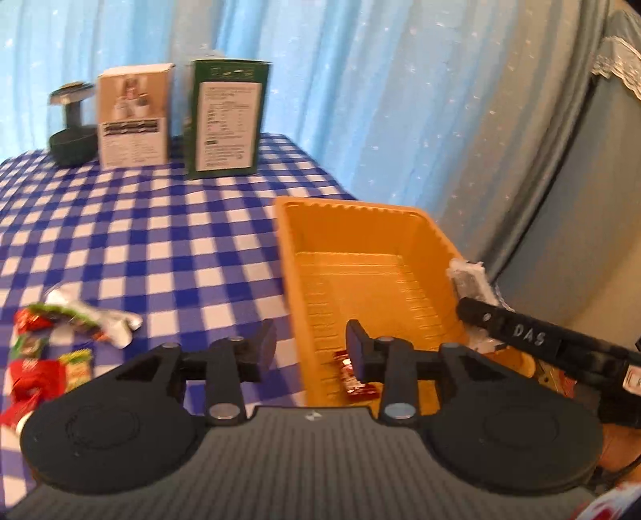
Prompt: More than 40 centimetres between the camera and the spot at pixel (334, 63)? (Y/N)
Response: Y

Prompt: Which object has the greater depth, the spot at pixel (449, 129) or the spot at pixel (368, 301)?
Response: the spot at pixel (449, 129)

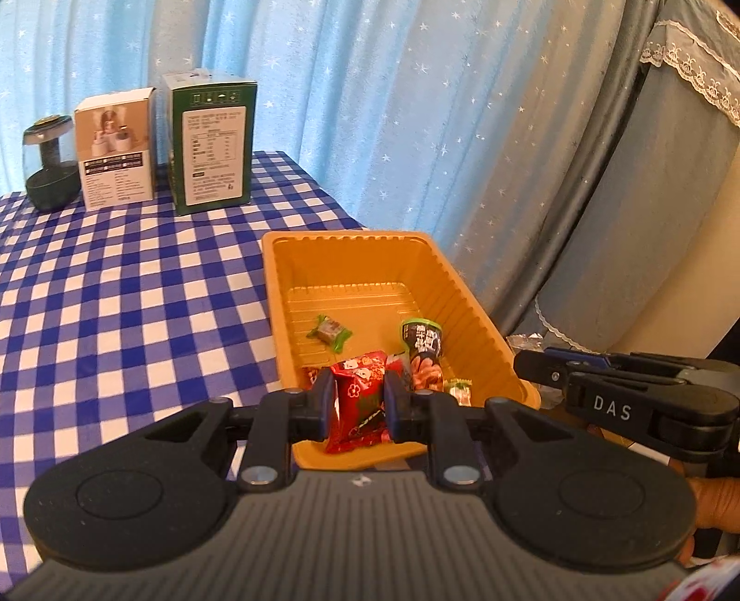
Prompt: More than 86 centimetres between the camera and the spot at pixel (208, 298)? (Y/N)
Response: N

Prompt: Which object has the greater depth, the spot at pixel (416, 140) or the spot at pixel (295, 300)?
Response: the spot at pixel (416, 140)

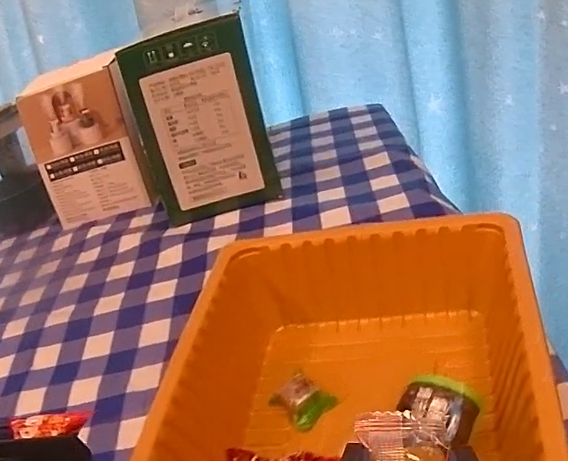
Prompt: More than 42 centimetres between the camera and the spot at pixel (136, 202)? (Y/N)
Response: Y

Prompt: Which object has the greater depth, the spot at pixel (506, 305) or the spot at pixel (279, 127)?
Response: the spot at pixel (279, 127)

